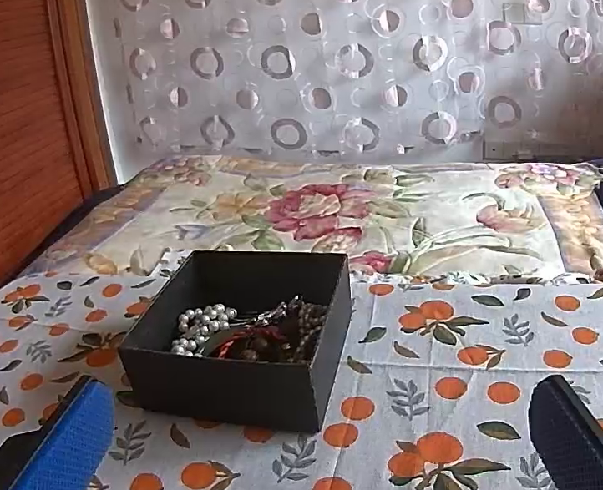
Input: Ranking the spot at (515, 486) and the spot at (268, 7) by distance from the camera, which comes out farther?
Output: spot at (268, 7)
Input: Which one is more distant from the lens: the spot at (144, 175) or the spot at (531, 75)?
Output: spot at (531, 75)
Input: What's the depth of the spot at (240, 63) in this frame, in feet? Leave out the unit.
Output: 7.0
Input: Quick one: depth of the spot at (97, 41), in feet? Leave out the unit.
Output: 7.2
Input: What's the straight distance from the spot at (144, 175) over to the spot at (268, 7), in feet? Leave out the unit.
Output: 3.2
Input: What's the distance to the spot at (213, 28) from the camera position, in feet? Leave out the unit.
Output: 6.8
